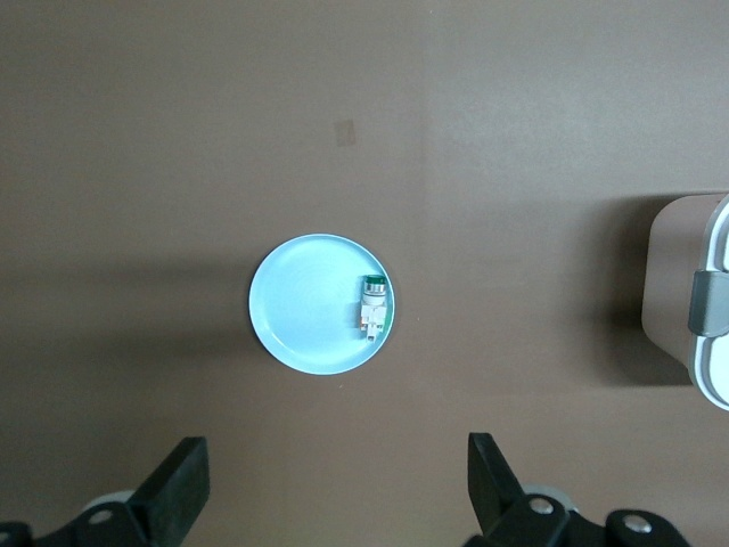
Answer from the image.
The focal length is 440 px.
* **the blue plate width across (cm):** 18.7
* **line length the blue plate at (303, 303) to the white-and-green component at (373, 308) (cm):** 9.5
